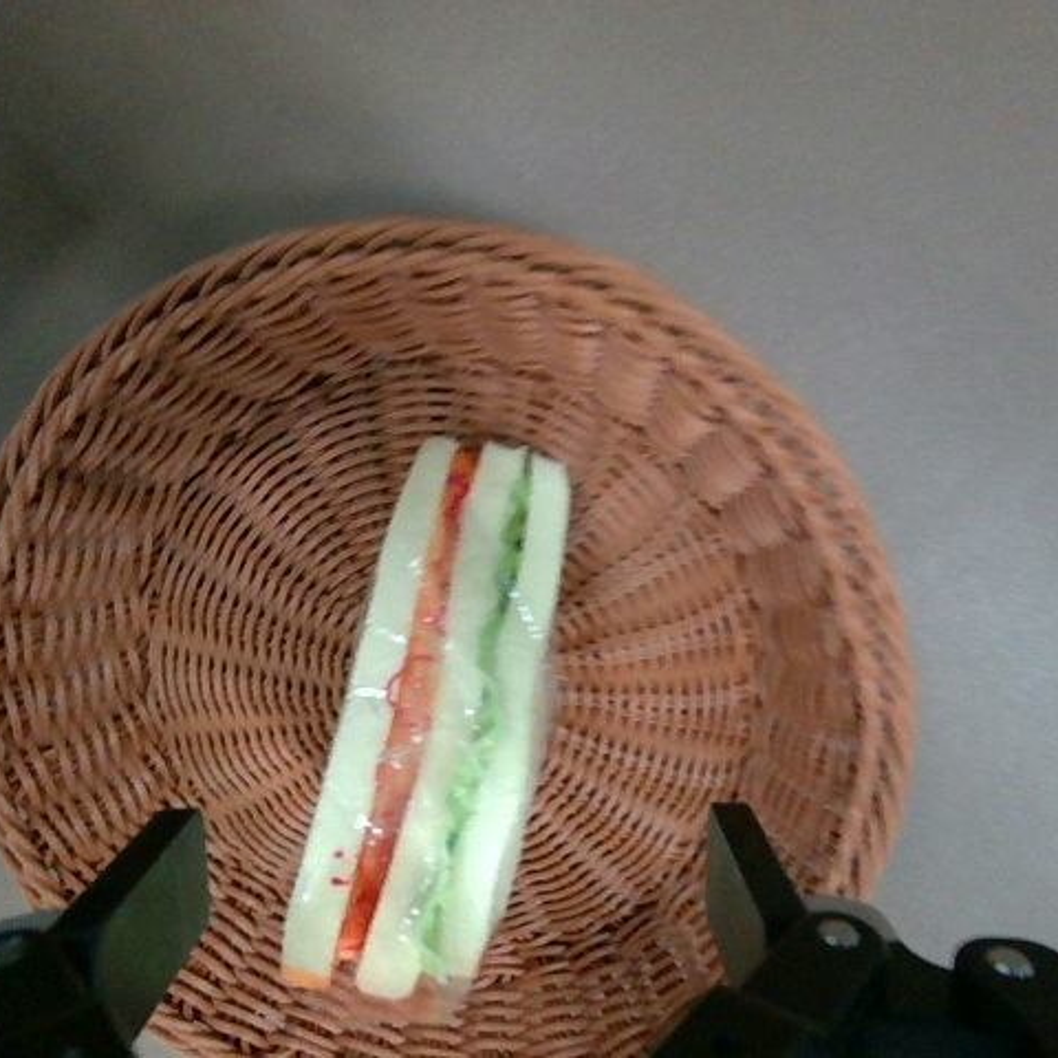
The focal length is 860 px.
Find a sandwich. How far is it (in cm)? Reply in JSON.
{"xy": [408, 860], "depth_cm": 20.1}
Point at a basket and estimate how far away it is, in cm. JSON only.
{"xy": [184, 508], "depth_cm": 29.6}
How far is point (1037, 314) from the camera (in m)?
0.275
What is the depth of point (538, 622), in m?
0.243
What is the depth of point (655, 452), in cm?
28.1
